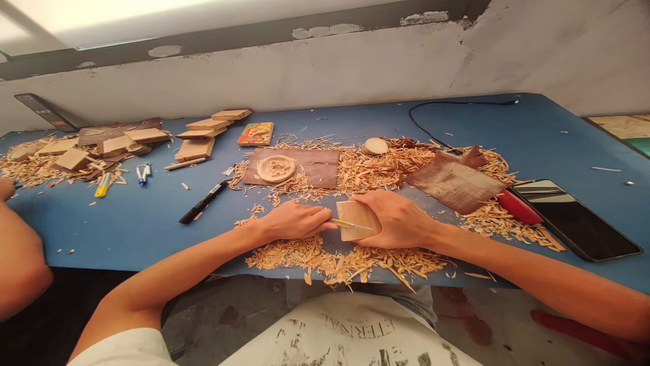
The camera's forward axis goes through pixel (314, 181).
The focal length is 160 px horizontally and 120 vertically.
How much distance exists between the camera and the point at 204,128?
458 millimetres

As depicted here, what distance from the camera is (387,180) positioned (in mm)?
343

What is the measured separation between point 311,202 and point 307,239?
93 millimetres

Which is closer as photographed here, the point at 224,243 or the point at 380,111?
the point at 224,243

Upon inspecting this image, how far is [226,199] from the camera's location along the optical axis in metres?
0.367

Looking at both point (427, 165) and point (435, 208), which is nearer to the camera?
point (435, 208)

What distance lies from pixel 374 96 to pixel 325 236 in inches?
21.96

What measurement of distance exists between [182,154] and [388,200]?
0.528 metres

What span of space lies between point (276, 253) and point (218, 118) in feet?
1.724

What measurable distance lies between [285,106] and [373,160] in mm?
407

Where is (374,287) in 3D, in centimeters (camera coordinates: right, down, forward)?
(17.5, 41.2, 47.0)

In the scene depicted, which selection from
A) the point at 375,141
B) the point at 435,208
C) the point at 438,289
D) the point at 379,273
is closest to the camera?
the point at 379,273

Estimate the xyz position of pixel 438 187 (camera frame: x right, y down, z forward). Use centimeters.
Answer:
(24.7, 1.6, 32.0)

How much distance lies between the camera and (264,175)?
1.234 feet

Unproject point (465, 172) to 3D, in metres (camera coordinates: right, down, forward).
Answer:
(0.295, -0.023, 0.314)

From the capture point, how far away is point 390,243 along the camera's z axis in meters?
0.241

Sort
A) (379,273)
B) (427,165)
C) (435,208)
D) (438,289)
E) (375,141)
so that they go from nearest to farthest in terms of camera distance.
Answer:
(379,273) < (435,208) < (427,165) < (375,141) < (438,289)

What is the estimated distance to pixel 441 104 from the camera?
469 millimetres

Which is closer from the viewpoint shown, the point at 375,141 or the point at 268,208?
the point at 268,208

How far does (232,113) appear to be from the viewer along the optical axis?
1.629ft

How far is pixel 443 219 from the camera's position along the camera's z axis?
0.295 metres

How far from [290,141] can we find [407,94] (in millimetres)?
413

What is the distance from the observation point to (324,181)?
0.355 meters
